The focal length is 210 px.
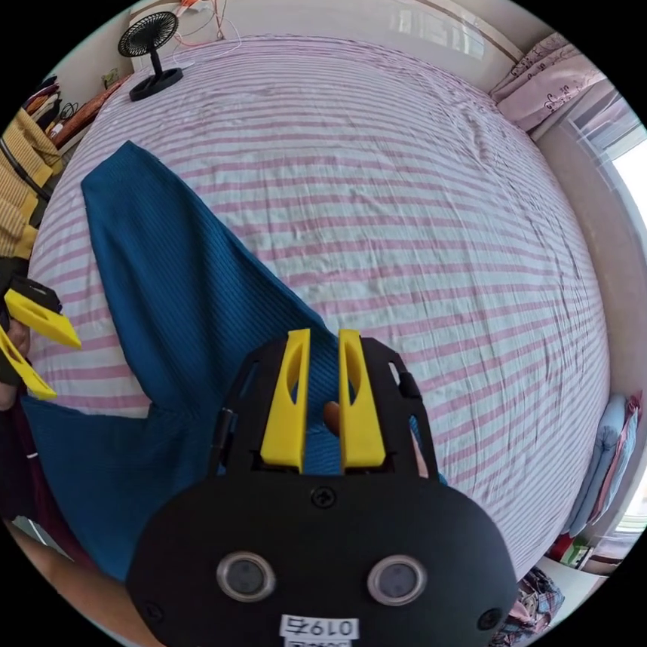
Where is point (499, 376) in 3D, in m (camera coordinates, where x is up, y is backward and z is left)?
(-0.067, -0.214, -0.232)

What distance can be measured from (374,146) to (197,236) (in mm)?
275

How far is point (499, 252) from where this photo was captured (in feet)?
0.831

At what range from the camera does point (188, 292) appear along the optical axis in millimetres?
165

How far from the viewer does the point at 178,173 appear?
0.615 ft

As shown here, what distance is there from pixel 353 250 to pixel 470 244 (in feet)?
0.597

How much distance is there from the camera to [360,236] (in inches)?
8.49

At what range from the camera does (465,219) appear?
25.0 centimetres

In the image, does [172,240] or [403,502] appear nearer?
[403,502]

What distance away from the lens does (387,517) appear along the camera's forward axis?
0.120ft

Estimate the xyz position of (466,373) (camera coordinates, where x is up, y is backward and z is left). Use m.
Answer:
(-0.057, -0.209, -0.167)

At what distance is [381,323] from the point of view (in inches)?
8.07

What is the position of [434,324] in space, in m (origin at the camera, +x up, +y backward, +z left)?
(0.000, -0.214, -0.123)

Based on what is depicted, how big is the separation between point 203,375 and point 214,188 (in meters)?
0.202

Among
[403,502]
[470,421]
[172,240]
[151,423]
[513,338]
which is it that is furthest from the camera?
[513,338]

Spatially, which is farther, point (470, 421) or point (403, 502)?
point (470, 421)

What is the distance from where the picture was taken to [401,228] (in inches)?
8.94

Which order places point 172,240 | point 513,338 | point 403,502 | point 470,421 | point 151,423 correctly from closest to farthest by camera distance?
1. point 403,502
2. point 151,423
3. point 172,240
4. point 470,421
5. point 513,338

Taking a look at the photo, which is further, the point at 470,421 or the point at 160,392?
the point at 470,421

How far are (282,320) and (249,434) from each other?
12.1 centimetres

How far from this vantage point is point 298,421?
0.069 m

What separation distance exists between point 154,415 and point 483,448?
36.4 cm

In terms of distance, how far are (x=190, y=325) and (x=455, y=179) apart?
428mm
